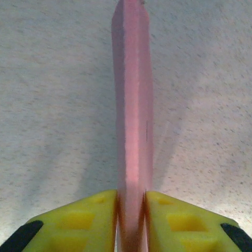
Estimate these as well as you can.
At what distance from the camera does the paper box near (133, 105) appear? 9.3 cm
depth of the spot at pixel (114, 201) 8.1 cm
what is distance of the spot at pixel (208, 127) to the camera 32.3 cm
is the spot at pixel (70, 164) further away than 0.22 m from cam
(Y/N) Y
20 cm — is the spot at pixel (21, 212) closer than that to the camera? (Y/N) N
